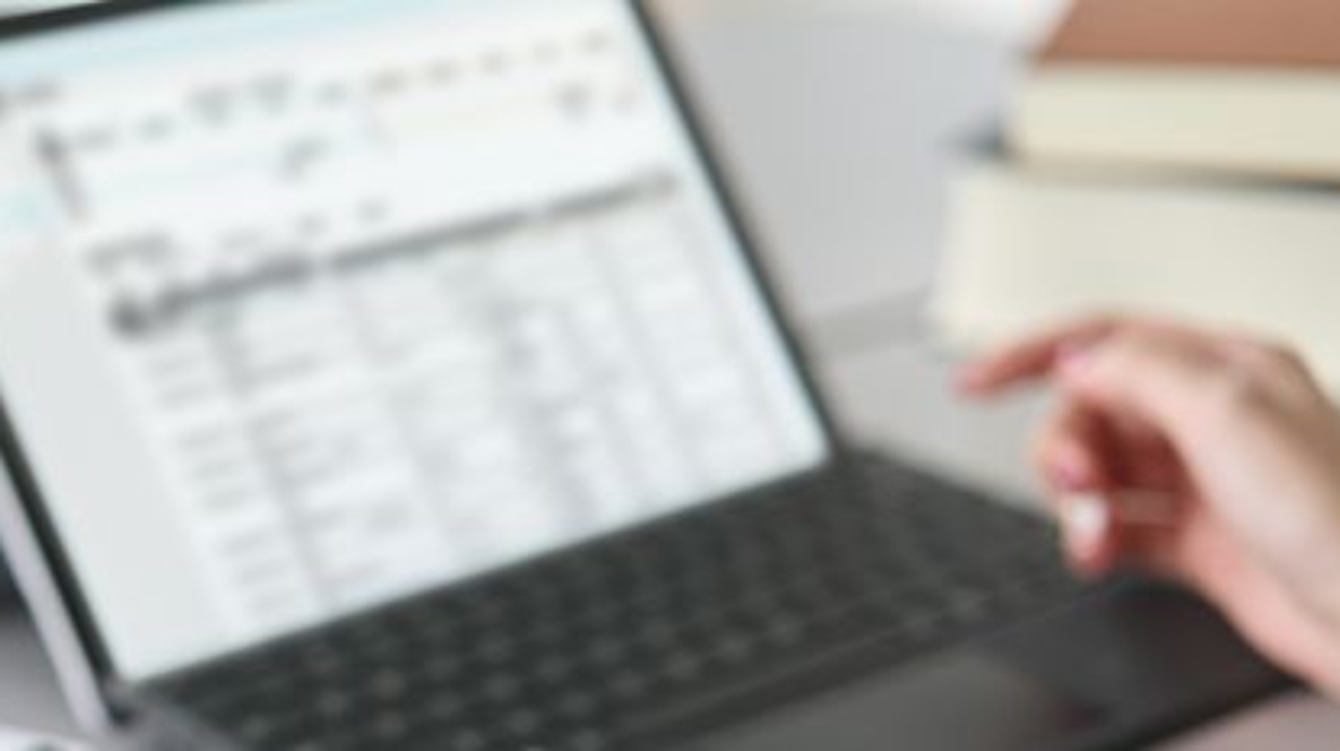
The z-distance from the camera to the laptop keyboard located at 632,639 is 108.0cm.
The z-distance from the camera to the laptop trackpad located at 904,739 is 103.1cm.
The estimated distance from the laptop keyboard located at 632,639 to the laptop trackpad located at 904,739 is 8.1cm.
